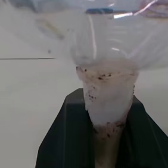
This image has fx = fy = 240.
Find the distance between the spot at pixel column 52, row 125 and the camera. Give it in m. The depth is 0.070 meters.
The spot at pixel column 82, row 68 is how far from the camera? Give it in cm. Around 6.0 centimeters.
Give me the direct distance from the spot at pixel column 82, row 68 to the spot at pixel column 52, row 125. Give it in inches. Straight line: 0.8 inches.
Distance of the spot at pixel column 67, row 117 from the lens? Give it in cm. About 6.9 centimeters from the camera.
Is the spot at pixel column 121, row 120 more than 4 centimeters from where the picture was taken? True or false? true
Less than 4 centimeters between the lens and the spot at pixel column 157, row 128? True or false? false
